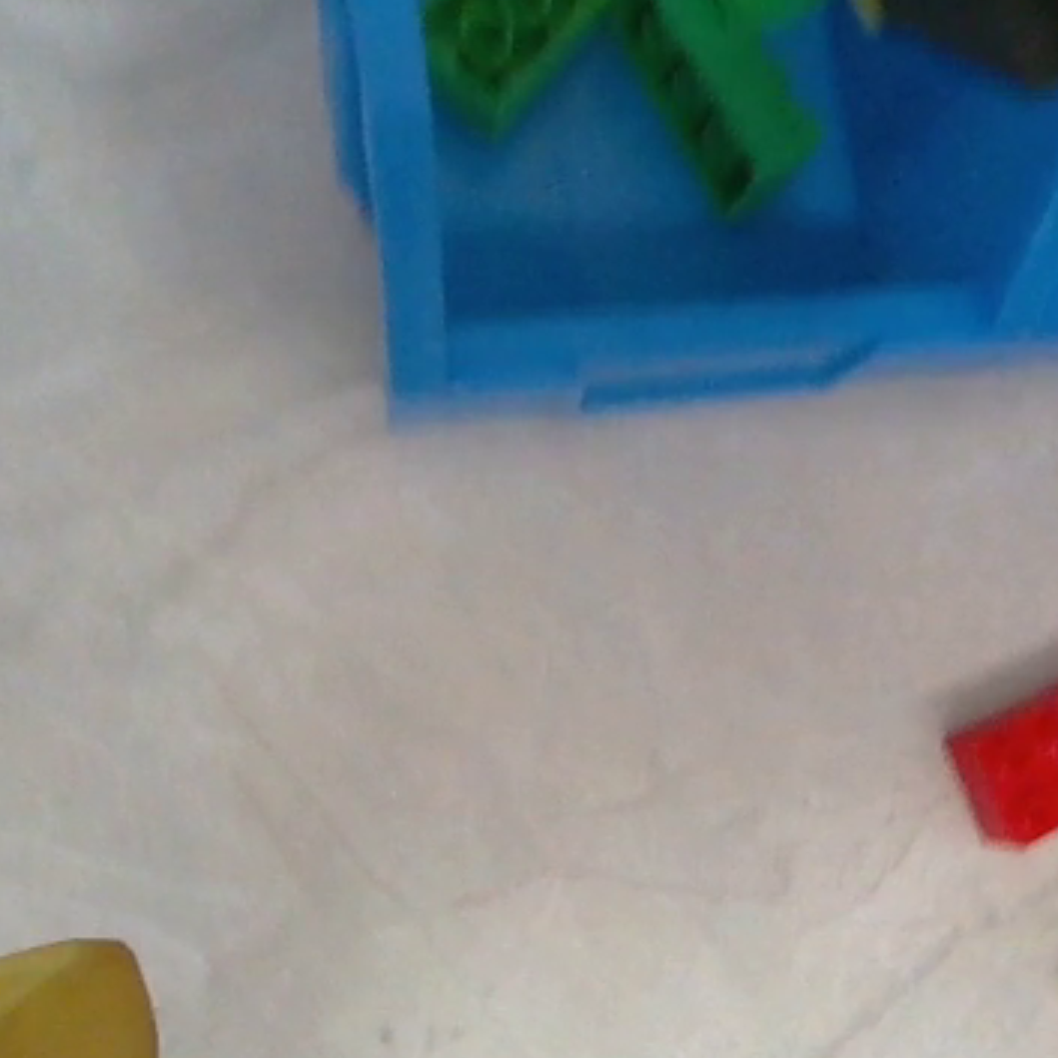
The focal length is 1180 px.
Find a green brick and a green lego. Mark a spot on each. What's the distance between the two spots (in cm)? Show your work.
Green brick: at (517, 10), depth ~ 29.3 cm
Green lego: at (708, 73), depth ~ 29.5 cm
Difference across the image ~ 5.0 cm
Depth difference = 29.5 - 29.3 = 0.2 cm
Straight-line distance = sqrt(difference across the image**2 + depth difference**2) = sqrt(5.0**2 + 0.2**2) = 5.0 cm
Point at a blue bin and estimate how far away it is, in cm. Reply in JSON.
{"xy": [969, 220], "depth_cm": 28.3}
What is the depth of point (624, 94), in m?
0.321
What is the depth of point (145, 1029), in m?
0.094
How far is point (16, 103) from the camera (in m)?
0.282
